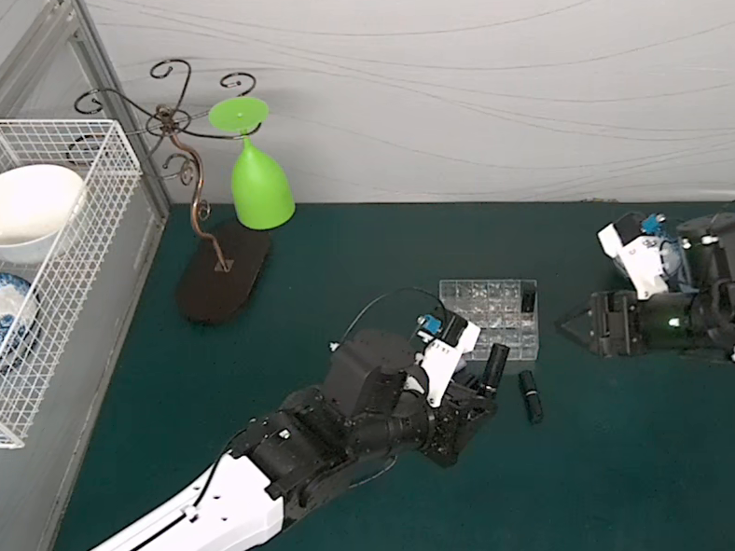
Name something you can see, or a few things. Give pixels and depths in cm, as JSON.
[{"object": "green plastic goblet", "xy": [263, 199], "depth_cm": 94.4}, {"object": "dark metal cup stand", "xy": [217, 285], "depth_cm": 110.1}]
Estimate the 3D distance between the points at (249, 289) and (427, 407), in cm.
53.8
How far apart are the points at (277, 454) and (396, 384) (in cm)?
11.3
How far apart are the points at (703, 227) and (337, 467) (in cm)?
38.2
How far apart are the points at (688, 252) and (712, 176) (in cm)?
66.7
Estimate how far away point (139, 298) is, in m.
1.096
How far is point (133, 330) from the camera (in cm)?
107.1
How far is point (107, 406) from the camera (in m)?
0.971
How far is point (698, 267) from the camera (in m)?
0.620
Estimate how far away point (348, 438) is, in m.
0.573
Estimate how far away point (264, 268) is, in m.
1.128
